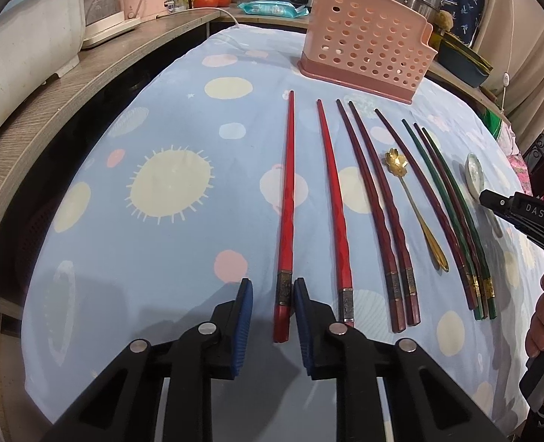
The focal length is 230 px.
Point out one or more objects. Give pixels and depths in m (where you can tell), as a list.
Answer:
- blue patterned cloth (158,263): 0.125 m
- gold flower spoon (417,206): 0.172 m
- pink perforated holder (365,48): 0.215 m
- wooden counter (65,93)

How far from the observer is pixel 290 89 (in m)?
0.24

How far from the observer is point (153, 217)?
0.456 feet

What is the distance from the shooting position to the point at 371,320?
0.12 metres

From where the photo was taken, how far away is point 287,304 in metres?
0.12

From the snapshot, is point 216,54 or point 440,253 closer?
point 440,253

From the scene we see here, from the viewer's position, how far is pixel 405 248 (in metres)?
0.14

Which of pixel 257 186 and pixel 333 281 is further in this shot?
pixel 257 186

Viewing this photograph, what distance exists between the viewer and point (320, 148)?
0.621ft

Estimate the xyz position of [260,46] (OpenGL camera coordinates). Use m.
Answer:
(-0.020, 0.295, -0.309)

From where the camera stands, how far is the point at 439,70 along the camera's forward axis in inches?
18.46

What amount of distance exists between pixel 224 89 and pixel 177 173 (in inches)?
5.04

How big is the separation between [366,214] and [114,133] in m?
0.24

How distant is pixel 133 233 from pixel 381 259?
0.548 ft

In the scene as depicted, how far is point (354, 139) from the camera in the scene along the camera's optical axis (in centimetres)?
19.9

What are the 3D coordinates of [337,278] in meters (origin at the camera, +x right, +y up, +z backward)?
(0.040, -0.035, -0.133)

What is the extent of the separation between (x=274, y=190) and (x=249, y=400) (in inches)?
5.28

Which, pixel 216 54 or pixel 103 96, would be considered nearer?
pixel 103 96
